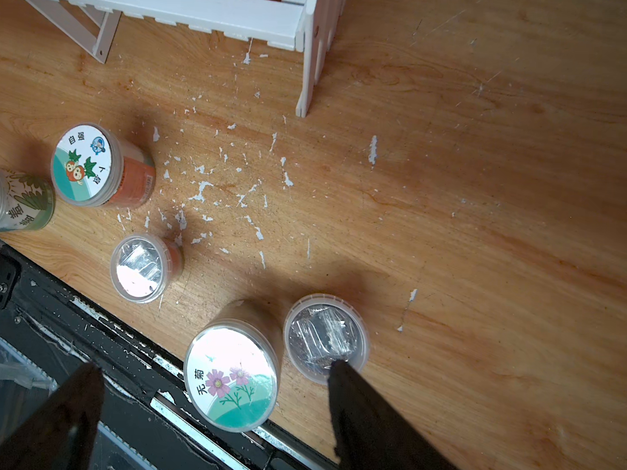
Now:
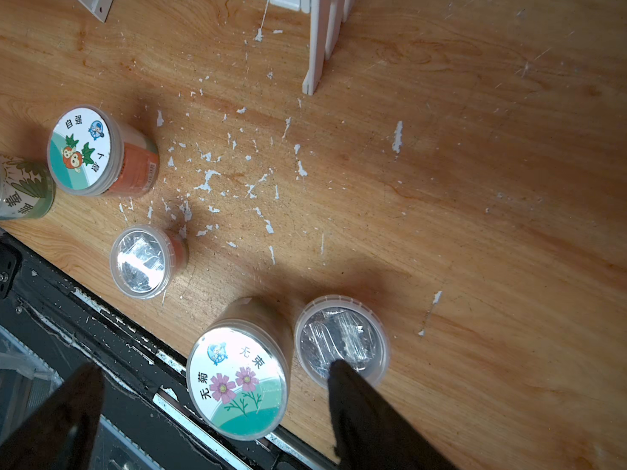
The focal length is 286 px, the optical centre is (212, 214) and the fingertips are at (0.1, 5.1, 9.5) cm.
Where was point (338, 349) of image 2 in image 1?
[323, 343]
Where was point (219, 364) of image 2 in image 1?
[214, 360]
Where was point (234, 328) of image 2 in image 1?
[228, 326]
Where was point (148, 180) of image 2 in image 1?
[146, 192]
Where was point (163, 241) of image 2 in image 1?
[161, 247]
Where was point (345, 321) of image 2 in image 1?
[329, 317]
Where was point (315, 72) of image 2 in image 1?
[307, 99]
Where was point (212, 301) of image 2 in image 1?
[207, 305]
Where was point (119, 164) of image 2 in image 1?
[119, 176]
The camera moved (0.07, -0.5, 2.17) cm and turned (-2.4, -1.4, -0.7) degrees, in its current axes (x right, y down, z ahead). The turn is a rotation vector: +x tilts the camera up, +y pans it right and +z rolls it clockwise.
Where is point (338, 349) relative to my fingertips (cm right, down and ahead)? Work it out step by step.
Same point in image 1: (323, 343)
Lens distortion: small
Without the rotation = (323, 343) rotated by (2.4, 1.4, 0.7) degrees = (328, 331)
Parallax in y = 331 - 349 = -18 px
Pixels from centre = 331 - 214 = 117 px
Depth = (focal length * move down - pixels from centre * move ahead) / parallax = (286 * (-0.5) - 117 * 2.17) / (-18) = (-143 - 253.89) / (-18) = -396.89 / (-18) = 22.0 cm
Right of the camera ≈ 9.7 cm
Down from the camera ≈ 9.7 cm
Offset = (right, down, depth) - fingertips = (9.7, 9.7, 22.0) - (0.1, 5.1, 9.5) = (9.6, 4.6, 12.5) cm
Between the fingers? no
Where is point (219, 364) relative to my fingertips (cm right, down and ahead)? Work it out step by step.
Same point in image 1: (214, 360)
Lens distortion: small
Without the rotation = (214, 360) rotated by (2.4, 1.4, 0.7) degrees = (219, 345)
Parallax in y = 345 - 364 = -19 px
Pixels from centre = 345 - 214 = 131 px
Depth = (focal length * move down - pixels from centre * move ahead) / parallax = (286 * (-0.5) - 131 * 2.17) / (-19) = (-143 - 284.27) / (-19) = -427.27 / (-19) = 22.5 cm
Right of the camera ≈ 0.5 cm
Down from the camera ≈ 11.0 cm
Offset = (right, down, depth) - fingertips = (0.5, 11.0, 22.5) - (0.1, 5.1, 9.5) = (0.4, 5.9, 13.0) cm
Between the fingers? no
